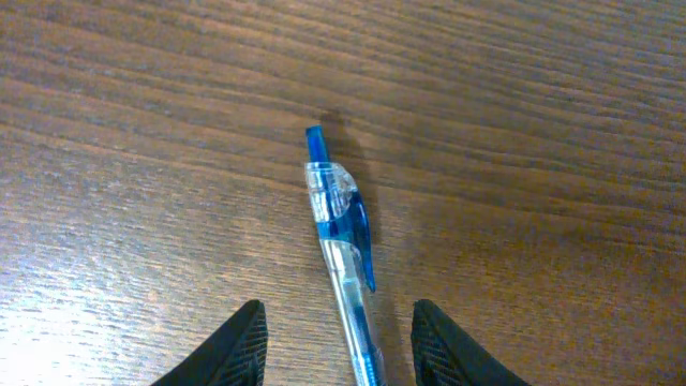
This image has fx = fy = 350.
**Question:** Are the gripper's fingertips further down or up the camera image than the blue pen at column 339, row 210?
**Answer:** In the camera image, the gripper's fingertips appear further down.

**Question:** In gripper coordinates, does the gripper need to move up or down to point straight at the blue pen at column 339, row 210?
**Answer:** The gripper should go up.

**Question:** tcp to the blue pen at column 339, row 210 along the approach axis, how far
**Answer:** Estimated 2 cm.

